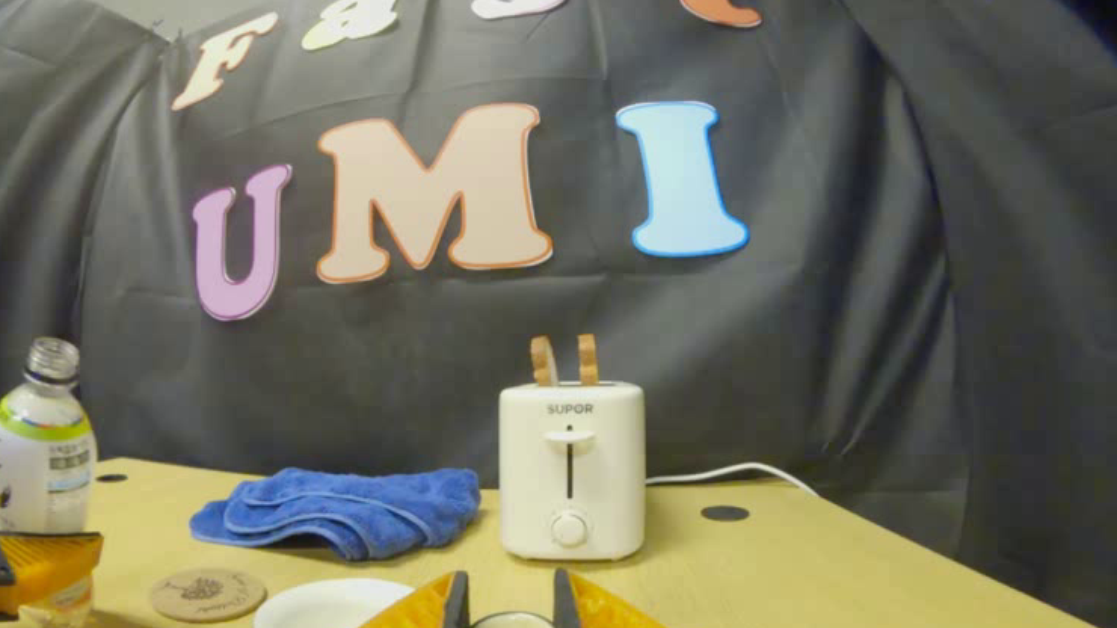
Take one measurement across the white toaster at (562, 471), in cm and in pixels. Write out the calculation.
True size ≈ 13.2 cm
Endpoints: (500, 471), (643, 471)
Size in the image = 643 - 500 = 143 px
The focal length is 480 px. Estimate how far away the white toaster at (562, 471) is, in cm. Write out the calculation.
Distance = focal length × true size / size in the image = 480 × 13.2 / 143 = 44.3 cm
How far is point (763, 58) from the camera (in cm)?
63.5
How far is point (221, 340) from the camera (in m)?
0.875
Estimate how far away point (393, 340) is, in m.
0.811
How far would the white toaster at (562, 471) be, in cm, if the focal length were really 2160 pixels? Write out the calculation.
Distance = focal length × true size / size in the image = 2160 × 13.2 / 143 = 199.4 cm
